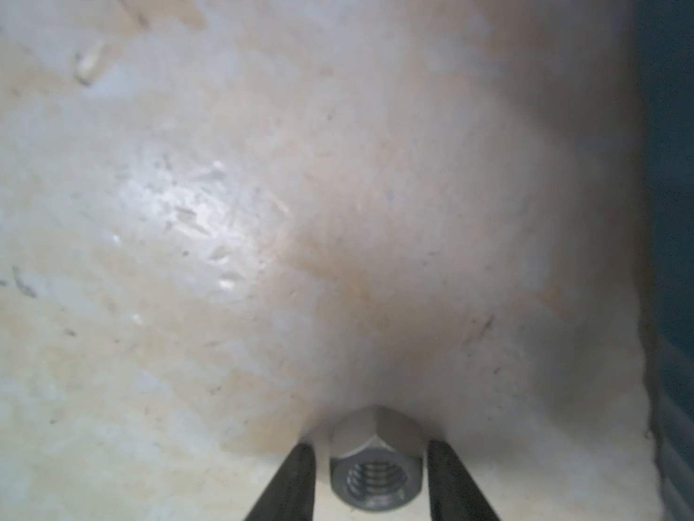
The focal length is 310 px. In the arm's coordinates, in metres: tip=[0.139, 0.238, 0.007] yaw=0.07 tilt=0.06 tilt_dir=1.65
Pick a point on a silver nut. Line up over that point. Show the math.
Silver nut: pixel (370, 477)
Spot straight below the gripper: (375, 449)
Error right in the picture ~ -0.001 m
Error up in the picture ~ -0.002 m
Picture right, in the arm's axes = (cos(yaw), sin(yaw)) = (cos(0.07), sin(0.07)) = (0.998, 0.070)
Picture up, in the arm's axes = (-sin(yaw), cos(yaw)) = (-0.070, 0.998)
Move = error right * picture right + error up * picture up = -0.001 * (0.998, 0.070) + (-0.002) * (-0.070, 0.998) = (-0.001, -0.002) m
Target = tip + move = (0.139, 0.238) + (-0.001, -0.002) = (0.138, 0.236) m
Length of the move = sqrt((-0.001)**2 + (-0.002)**2) = 0.002 m
Already lined up (within 0.02 m)? 0.002 < 0.02, so yes
